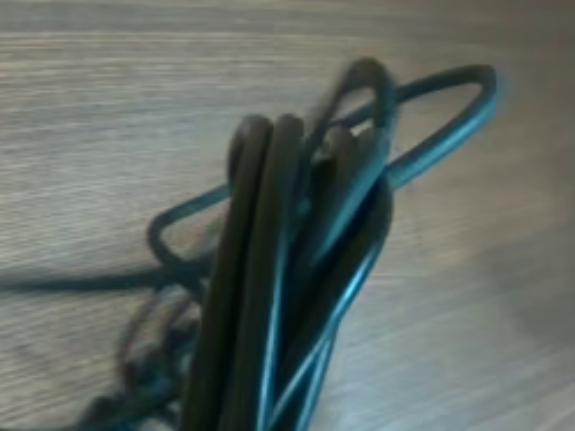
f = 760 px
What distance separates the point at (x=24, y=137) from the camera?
29.6 centimeters
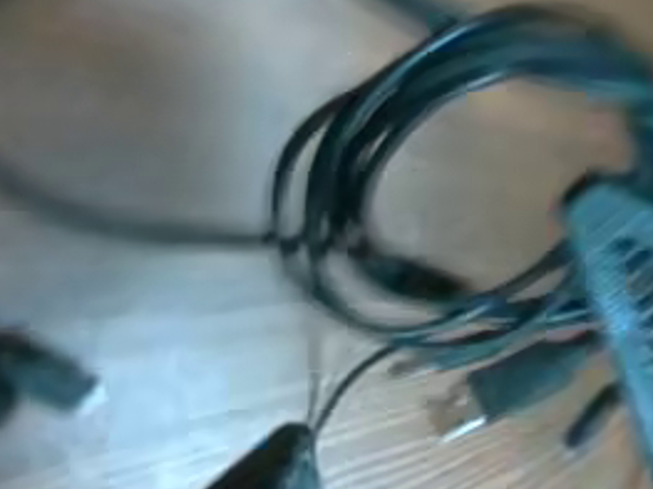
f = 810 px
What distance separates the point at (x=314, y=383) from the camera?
33.5 centimeters
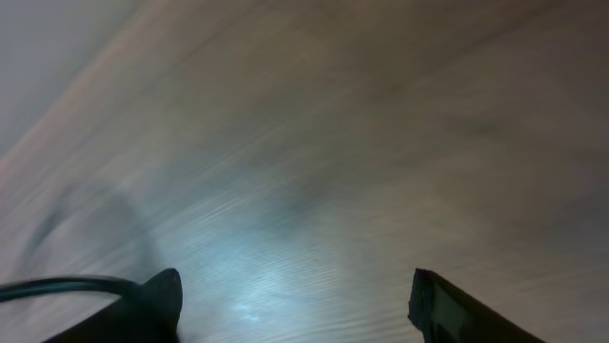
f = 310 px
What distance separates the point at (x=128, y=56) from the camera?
33.1 centimeters
